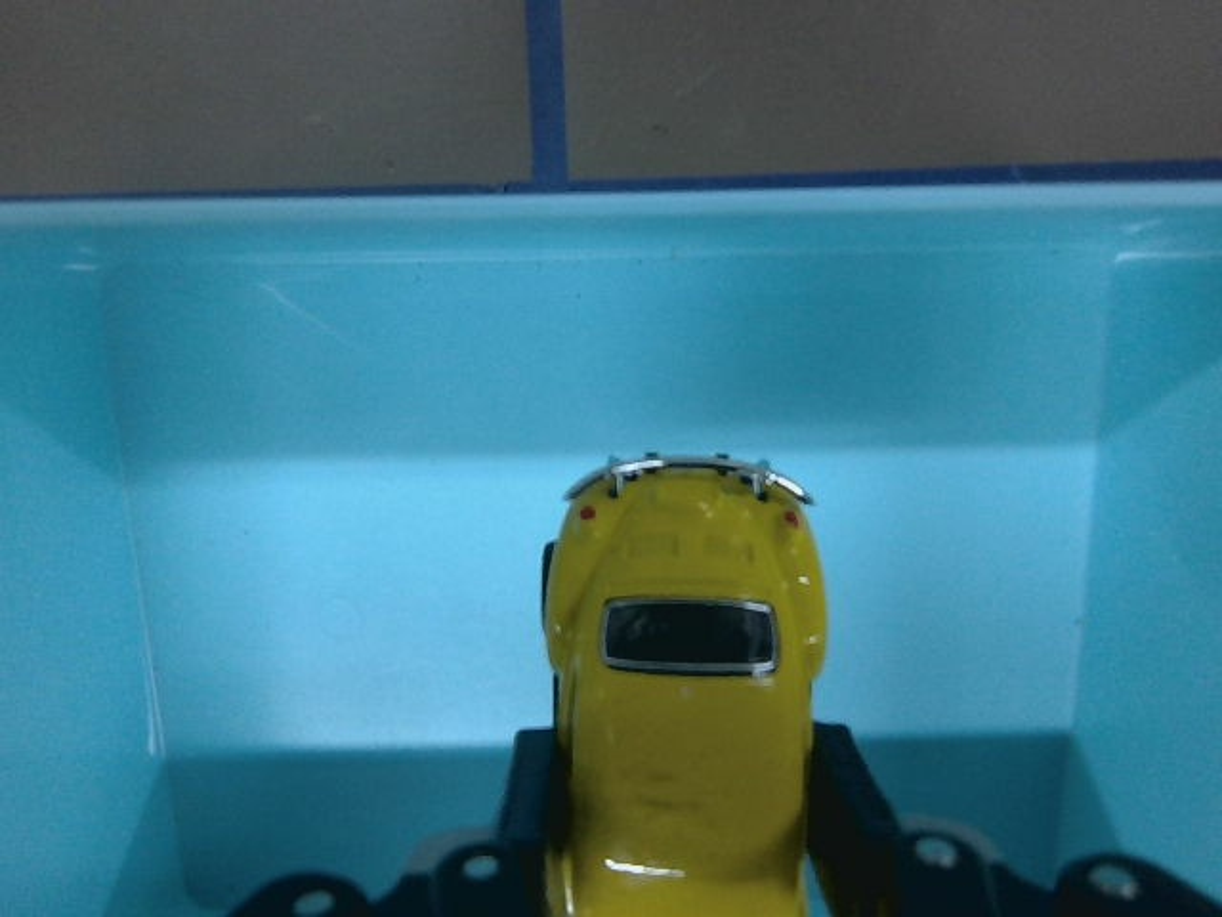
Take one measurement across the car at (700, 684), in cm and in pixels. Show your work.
True size ≈ 3.8 cm
Endpoints: (556, 684), (810, 684)
Size in the image = 810 - 556 = 254 px
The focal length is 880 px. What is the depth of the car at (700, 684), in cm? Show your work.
Distance from the camera = focal length × true size / size in the image = 880 × 3.8 / 254 = 13.2 cm
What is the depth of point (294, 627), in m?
0.280
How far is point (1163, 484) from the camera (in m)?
0.244
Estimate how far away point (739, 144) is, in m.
0.252
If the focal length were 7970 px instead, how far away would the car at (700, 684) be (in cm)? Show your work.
Distance from the camera = focal length × true size / size in the image = 7970 × 3.8 / 254 = 119.2 cm
